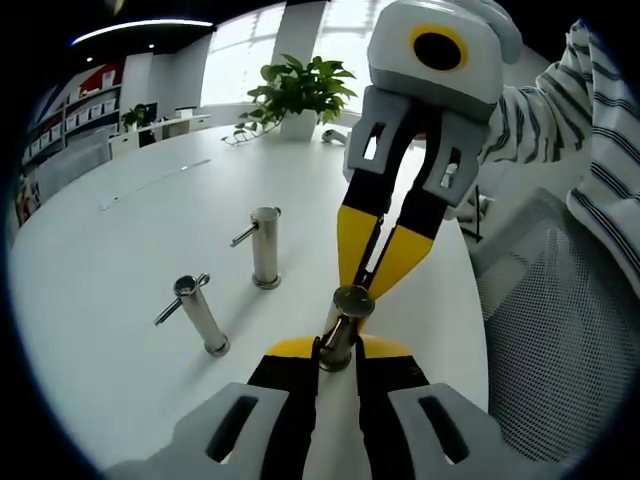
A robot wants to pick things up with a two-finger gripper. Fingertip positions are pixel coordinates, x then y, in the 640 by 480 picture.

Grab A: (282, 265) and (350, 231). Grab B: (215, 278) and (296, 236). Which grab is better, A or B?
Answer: B

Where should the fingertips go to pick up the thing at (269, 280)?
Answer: [[240, 246], [283, 261]]

